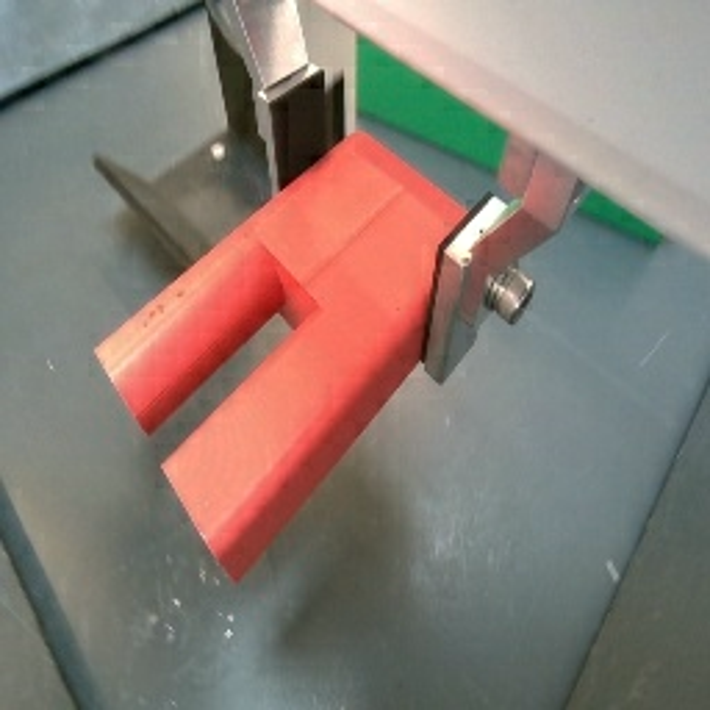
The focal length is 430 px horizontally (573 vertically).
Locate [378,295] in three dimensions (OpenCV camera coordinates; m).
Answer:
(0.009, -0.013, 0.127)

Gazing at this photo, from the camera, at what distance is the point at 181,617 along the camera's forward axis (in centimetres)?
18.0

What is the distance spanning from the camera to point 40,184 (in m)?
0.317

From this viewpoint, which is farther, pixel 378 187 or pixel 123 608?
pixel 123 608

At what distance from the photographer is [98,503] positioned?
0.667 ft

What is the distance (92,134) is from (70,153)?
0.89 inches

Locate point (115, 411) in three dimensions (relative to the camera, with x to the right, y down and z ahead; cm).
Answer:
(-12.2, 2.3, 22.7)

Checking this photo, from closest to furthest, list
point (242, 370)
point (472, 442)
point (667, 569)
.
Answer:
1. point (667, 569)
2. point (472, 442)
3. point (242, 370)

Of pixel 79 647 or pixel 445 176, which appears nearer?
pixel 79 647

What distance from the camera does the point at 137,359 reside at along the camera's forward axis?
0.124m

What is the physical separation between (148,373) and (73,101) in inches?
13.60

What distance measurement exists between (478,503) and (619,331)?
0.121 metres

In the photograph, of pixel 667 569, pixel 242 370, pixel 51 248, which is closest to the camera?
pixel 667 569

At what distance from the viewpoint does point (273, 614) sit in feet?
0.589

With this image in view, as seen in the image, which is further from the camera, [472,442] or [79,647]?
[472,442]

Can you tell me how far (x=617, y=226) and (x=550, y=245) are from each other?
48 millimetres

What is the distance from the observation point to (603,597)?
18.0 centimetres

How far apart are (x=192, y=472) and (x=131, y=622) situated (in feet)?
0.357

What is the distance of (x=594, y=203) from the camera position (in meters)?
0.283

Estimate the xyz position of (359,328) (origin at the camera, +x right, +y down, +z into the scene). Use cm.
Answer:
(0.3, -0.6, 12.2)

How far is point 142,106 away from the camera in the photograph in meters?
0.363

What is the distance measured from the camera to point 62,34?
0.380m

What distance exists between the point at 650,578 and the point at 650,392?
86 mm
